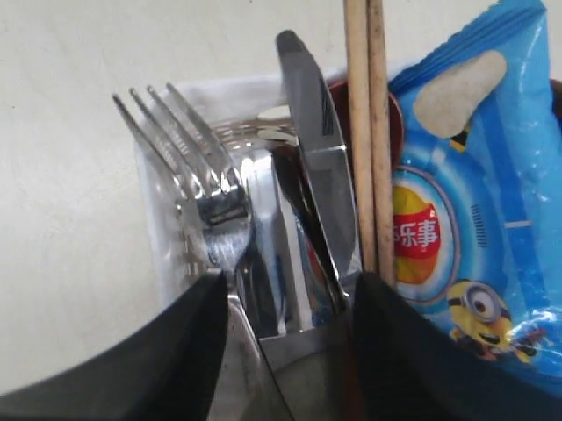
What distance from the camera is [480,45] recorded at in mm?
135

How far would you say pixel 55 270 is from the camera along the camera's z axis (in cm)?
20.8

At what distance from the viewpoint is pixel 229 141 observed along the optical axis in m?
0.167

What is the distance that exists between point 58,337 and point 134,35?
15.3 cm

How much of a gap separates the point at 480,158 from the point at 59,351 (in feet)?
0.656

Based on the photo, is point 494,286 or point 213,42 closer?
point 494,286

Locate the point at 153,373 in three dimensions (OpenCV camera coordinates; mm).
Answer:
(-19, 27, 66)

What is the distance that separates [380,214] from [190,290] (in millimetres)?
74

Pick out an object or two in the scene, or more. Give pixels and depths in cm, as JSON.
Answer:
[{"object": "glossy blue plastic chips packet", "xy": [479, 150], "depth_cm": 13.6}]

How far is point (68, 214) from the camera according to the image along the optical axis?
0.211 meters

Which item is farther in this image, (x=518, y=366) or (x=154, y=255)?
(x=154, y=255)

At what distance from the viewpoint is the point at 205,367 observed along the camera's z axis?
0.307ft

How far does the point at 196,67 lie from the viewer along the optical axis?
22.9 cm

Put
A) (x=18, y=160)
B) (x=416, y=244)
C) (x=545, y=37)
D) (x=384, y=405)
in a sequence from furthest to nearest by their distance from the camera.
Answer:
(x=18, y=160) → (x=416, y=244) → (x=545, y=37) → (x=384, y=405)

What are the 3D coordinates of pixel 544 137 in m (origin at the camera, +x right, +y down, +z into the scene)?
(0.076, -0.016, 0.126)

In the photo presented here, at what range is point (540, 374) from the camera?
13.6 cm

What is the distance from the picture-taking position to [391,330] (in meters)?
0.086

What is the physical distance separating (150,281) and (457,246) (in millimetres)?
145
